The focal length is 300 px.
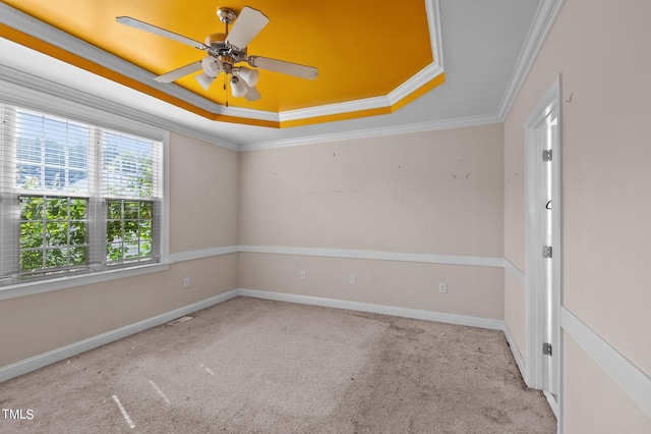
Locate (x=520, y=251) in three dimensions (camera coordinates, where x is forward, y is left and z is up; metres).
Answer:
(2.67, -1.73, -0.30)

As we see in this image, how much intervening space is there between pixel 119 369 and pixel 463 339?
11.0 feet

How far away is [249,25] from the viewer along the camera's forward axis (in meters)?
1.65

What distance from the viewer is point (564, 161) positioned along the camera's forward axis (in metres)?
1.59

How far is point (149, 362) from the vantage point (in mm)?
2764

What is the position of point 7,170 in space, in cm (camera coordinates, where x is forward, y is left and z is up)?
(246, 260, 38)

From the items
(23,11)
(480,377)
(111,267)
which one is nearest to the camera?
(23,11)

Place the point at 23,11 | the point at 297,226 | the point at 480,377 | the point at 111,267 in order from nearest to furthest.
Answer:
1. the point at 23,11
2. the point at 480,377
3. the point at 111,267
4. the point at 297,226

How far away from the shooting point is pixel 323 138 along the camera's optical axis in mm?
4418

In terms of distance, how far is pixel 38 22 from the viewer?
206 cm

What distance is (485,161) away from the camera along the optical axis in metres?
3.59

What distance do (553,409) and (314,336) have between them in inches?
83.5

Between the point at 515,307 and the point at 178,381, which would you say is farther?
the point at 515,307

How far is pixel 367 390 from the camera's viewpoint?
7.61 ft

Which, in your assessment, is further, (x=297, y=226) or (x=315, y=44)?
(x=297, y=226)

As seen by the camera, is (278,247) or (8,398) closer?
(8,398)

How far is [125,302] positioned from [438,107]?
4062 mm

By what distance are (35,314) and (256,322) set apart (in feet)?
6.85

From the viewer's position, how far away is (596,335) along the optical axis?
4.13ft

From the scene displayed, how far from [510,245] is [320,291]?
255 centimetres

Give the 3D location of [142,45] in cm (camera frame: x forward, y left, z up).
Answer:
(239, 145, 136)

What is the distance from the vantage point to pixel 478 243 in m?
3.65

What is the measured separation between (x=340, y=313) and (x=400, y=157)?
2.27 m
